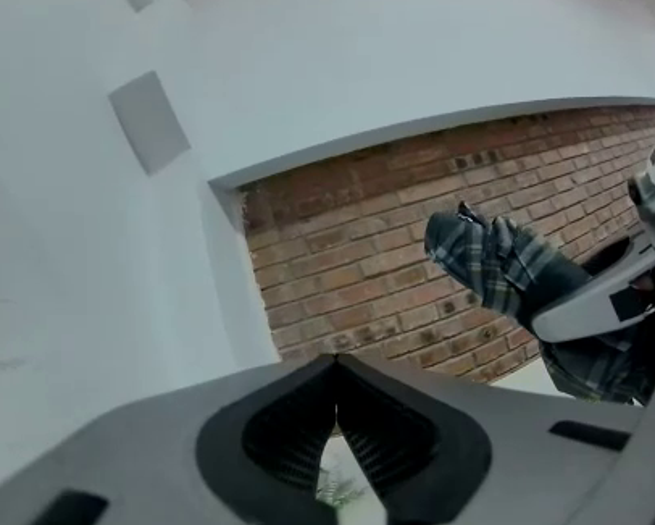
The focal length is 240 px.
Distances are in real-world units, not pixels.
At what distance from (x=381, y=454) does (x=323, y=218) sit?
670 millimetres

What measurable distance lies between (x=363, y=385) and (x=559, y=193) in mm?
1063

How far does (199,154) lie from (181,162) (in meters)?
0.054

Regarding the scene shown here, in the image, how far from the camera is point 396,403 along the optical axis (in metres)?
0.071

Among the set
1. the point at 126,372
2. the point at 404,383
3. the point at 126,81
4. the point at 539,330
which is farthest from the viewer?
the point at 126,81

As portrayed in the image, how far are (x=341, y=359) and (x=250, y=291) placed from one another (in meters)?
0.623

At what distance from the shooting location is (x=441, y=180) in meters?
0.703

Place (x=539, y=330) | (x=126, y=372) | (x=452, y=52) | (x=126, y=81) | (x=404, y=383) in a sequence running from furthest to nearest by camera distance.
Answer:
(x=452, y=52) → (x=126, y=81) → (x=126, y=372) → (x=539, y=330) → (x=404, y=383)

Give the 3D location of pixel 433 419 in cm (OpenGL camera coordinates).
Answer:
(2.9, -4.5, -6.0)

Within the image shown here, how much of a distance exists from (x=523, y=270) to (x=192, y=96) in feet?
2.906

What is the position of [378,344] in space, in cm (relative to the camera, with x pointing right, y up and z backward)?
(14.3, -23.6, -67.3)

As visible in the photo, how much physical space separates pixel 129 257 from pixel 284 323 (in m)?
0.432

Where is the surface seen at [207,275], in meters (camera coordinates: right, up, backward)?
(-0.266, -0.032, -0.512)

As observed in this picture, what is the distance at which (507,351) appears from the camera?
64.2 centimetres

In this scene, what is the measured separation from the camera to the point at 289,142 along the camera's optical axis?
0.578 m

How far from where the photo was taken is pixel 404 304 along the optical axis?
2.227ft

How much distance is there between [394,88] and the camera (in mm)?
573

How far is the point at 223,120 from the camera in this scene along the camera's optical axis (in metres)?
0.587

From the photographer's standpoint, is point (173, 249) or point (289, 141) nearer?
point (173, 249)

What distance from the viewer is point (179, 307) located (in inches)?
19.88

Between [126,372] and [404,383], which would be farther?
[126,372]

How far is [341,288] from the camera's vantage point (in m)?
0.695

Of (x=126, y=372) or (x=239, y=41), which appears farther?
(x=239, y=41)
